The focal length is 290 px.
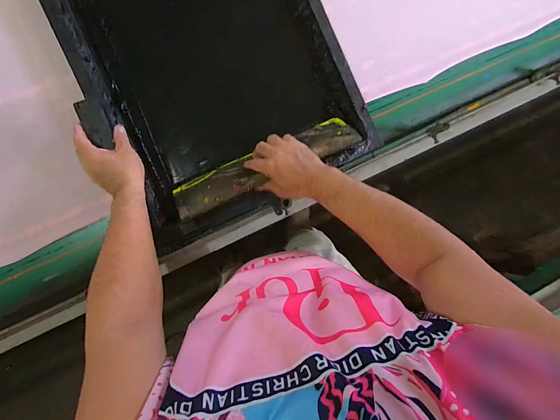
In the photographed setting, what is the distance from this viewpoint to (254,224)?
0.655 meters

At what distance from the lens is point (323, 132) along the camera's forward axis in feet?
2.048

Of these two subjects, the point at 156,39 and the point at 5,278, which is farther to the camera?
the point at 156,39

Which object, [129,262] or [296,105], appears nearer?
[129,262]

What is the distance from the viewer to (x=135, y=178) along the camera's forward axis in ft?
1.708

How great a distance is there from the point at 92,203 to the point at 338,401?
1.980 feet

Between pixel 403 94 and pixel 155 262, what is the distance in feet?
2.139

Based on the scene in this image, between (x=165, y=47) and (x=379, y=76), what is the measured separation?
498 mm

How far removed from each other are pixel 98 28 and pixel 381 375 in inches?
30.67

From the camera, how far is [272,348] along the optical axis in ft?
1.010

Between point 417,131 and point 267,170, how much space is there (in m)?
0.426

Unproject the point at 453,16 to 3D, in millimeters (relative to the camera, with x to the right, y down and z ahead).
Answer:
(434, -484, 733)

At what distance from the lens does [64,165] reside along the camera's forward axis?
58.8 cm

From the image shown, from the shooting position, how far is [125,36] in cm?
63.6

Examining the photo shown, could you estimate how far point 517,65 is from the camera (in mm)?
732

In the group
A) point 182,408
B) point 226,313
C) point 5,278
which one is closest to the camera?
point 182,408

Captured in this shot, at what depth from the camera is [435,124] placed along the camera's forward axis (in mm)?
707

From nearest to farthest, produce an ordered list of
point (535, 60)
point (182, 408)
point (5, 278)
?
point (182, 408) < point (5, 278) < point (535, 60)

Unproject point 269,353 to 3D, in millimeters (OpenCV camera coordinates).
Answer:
(-11, 148, 304)

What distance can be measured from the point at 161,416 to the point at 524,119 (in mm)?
2134

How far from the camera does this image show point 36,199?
579 millimetres

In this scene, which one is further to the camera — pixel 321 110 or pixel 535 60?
pixel 535 60

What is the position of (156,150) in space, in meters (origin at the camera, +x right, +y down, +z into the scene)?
(-0.262, -0.127, 0.623)
